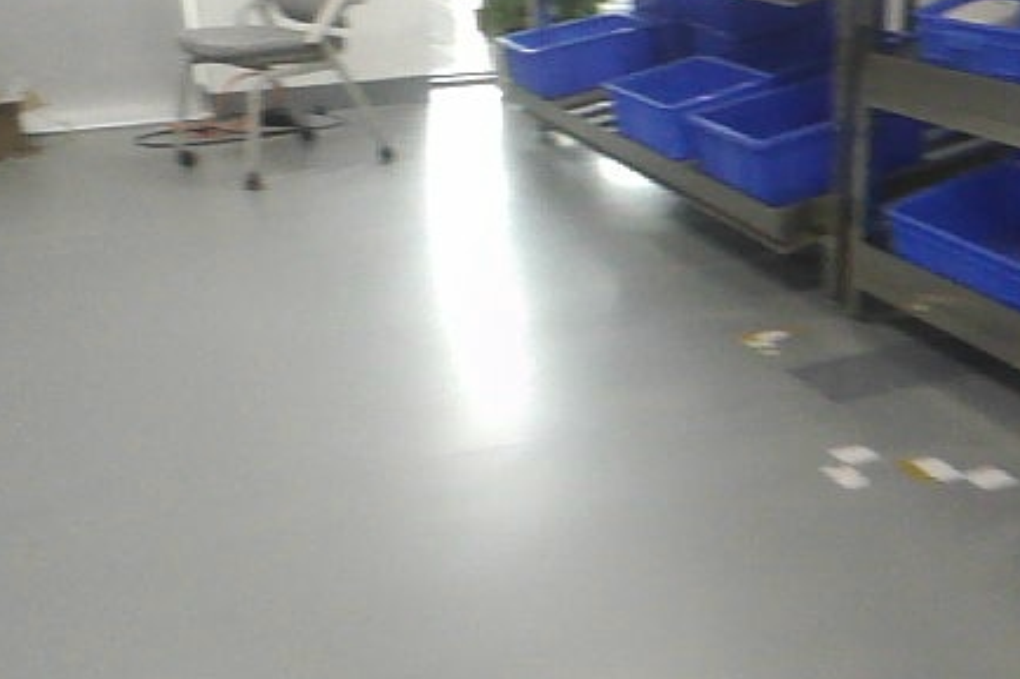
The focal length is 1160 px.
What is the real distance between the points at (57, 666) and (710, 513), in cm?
97.1
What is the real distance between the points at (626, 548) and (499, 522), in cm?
22.9
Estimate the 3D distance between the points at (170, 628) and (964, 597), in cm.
110.5
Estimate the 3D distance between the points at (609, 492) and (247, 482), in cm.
61.0
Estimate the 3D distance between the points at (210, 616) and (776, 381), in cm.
114.8
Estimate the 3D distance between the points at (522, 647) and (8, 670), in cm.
67.0
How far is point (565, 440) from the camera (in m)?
2.105
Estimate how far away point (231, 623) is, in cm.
163.1
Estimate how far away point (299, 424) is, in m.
2.256
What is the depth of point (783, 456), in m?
1.985
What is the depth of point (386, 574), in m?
1.717
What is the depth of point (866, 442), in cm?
198.7
